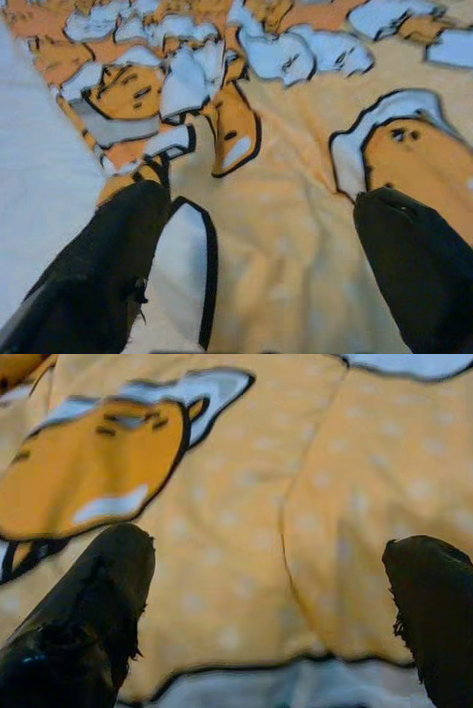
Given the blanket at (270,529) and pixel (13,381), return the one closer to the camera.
Between the blanket at (270,529) and pixel (13,381), the one more in the foreground is the blanket at (270,529).

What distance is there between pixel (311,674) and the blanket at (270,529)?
distance from pixel (311,674) to the blanket at (270,529) is roughly 0.074 m

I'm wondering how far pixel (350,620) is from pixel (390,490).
Pixel (390,490) and pixel (350,620) sit about 0.066 m from each other.

